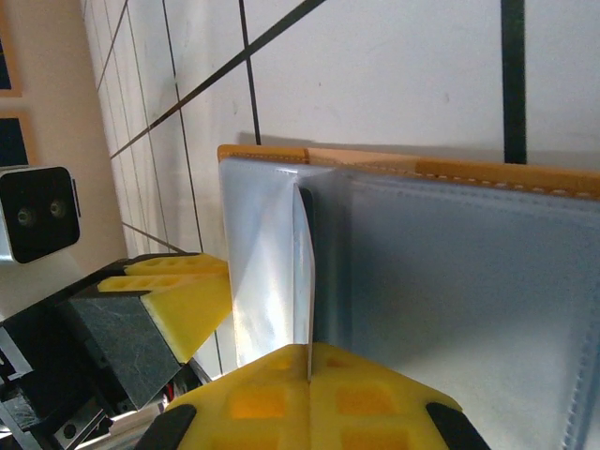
Between point (173, 112) and point (576, 20), which is at greater depth?
point (173, 112)
camera to point (299, 217) longer than camera to point (505, 436)?
yes
Tell me which of point (126, 116) and point (237, 242) is more distant from the lens.
point (126, 116)
What distance is point (249, 96) from the camera at?
0.146 meters
Estimate the true distance between point (576, 20) and point (505, 436).
0.074 meters
How far from point (299, 217) is point (173, 112)?
0.167 meters
